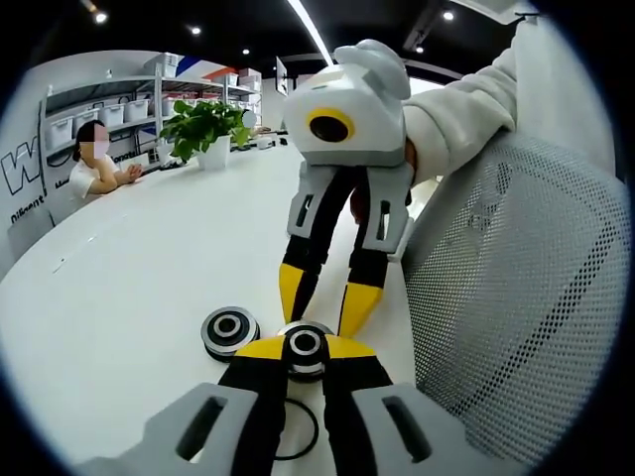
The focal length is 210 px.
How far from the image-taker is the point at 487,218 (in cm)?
14.7

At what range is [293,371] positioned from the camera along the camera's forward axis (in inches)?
4.32

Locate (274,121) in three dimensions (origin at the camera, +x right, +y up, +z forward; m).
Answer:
(-1.059, 3.299, 4.989)

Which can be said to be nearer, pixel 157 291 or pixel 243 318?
pixel 243 318

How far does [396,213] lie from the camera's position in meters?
0.13

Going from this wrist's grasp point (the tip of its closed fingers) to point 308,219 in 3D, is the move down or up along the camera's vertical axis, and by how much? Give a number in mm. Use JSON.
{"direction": "up", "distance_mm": 75}

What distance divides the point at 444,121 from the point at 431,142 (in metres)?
0.03

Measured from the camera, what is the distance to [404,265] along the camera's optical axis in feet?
0.81

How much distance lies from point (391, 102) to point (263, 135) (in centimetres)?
193.6

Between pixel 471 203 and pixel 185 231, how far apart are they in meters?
0.39

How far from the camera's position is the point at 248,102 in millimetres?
3591

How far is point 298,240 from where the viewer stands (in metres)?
0.16

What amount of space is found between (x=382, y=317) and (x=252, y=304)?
0.11 metres

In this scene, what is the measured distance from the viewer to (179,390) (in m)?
0.10

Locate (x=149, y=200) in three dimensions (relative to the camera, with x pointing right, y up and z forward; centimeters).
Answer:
(-45.7, 11.5, 44.6)

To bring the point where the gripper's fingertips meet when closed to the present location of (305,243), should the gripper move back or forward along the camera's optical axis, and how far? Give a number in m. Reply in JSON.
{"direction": "forward", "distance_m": 0.038}

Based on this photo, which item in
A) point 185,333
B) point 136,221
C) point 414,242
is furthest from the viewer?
point 136,221

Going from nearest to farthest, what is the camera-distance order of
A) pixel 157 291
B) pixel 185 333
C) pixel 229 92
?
pixel 185 333
pixel 157 291
pixel 229 92

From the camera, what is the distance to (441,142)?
165 mm

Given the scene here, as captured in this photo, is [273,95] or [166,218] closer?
[166,218]

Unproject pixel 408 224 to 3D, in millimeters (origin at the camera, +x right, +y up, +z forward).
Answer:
(61, 11, 125)

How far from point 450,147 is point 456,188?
54 mm

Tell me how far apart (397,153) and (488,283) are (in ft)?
0.42

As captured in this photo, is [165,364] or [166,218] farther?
[166,218]

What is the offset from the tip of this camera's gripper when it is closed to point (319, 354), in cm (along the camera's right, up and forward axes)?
(0.1, -1.1, 0.2)

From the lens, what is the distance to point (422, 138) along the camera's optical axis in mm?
164

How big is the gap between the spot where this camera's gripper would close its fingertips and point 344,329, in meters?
0.02
